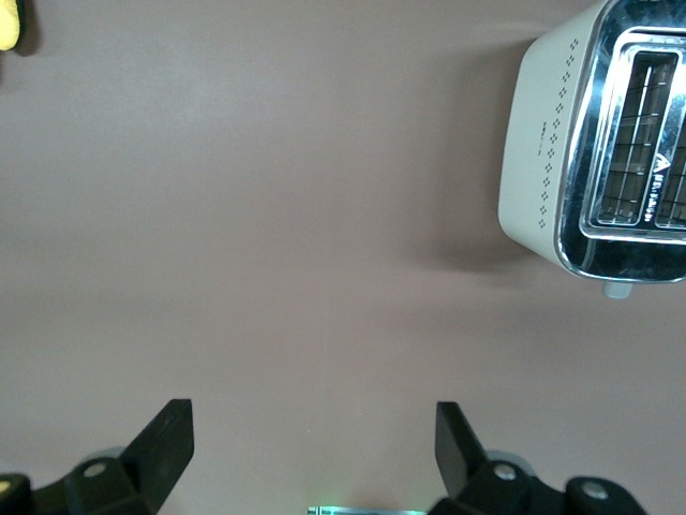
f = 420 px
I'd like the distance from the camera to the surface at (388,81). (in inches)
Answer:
19.7 inches
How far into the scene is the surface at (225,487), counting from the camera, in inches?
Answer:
25.8 inches
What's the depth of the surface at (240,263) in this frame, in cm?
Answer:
56.2 centimeters
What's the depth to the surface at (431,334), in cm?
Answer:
58.5 centimeters
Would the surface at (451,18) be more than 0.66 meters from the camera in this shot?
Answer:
no
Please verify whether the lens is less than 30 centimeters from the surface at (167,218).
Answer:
no
